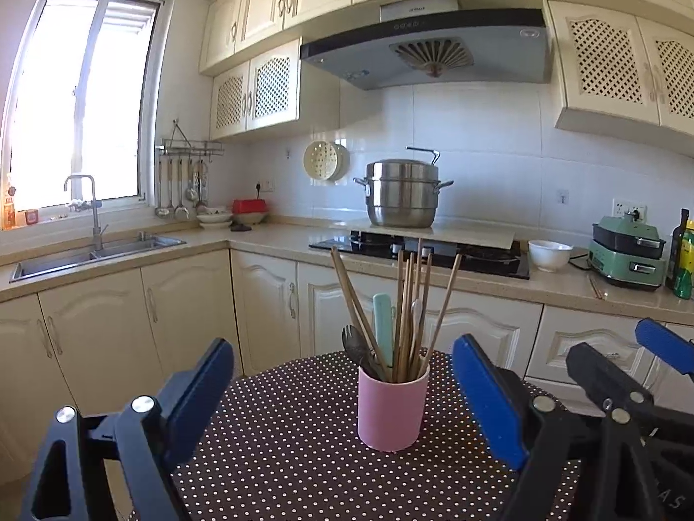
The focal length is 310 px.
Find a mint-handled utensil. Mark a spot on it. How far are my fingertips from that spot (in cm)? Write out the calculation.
Where the fingertips would meet: at (341, 338), depth ≈ 13.1 cm
Mint-handled utensil: at (383, 323), depth ≈ 37.2 cm
Ahead = object depth - fingertip depth = 37.2 - 13.1 = 24.1 cm
Right of the fingertips ≈ 5.1 cm
Down from the fingertips ≈ 4.6 cm
Straight-line distance = √(ahead² + right² + down²) = √(24.1² + 5.1² + 4.6²) = 25.1 cm
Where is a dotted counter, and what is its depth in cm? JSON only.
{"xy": [290, 487], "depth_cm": 26.0}
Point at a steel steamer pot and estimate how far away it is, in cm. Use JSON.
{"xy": [401, 194], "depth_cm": 104.5}
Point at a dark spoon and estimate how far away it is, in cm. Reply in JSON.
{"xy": [358, 348], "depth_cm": 33.7}
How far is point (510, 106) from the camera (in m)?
1.046
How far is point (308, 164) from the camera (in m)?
1.639
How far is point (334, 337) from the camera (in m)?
1.058
